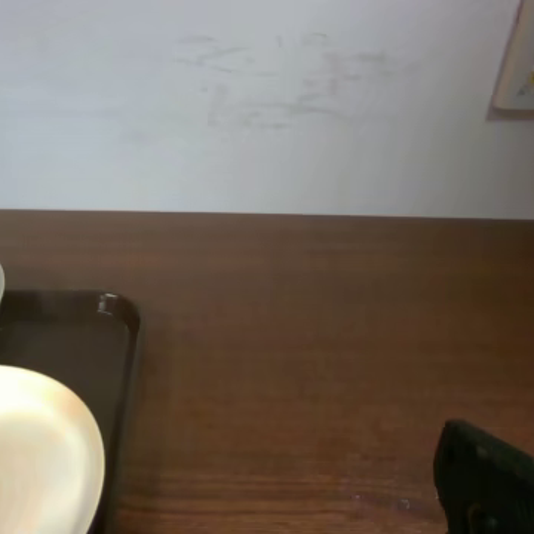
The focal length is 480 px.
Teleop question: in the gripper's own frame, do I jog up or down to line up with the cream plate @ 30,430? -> down
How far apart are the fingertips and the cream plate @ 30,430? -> 24.7 cm
